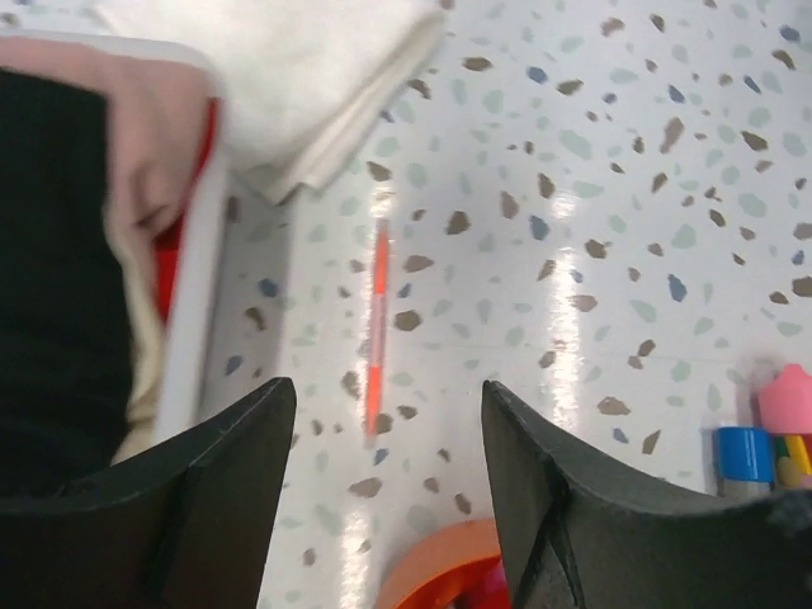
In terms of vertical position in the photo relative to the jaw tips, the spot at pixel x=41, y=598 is further down.
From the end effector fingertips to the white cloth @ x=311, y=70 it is 279 mm.
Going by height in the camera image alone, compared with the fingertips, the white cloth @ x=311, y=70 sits higher.
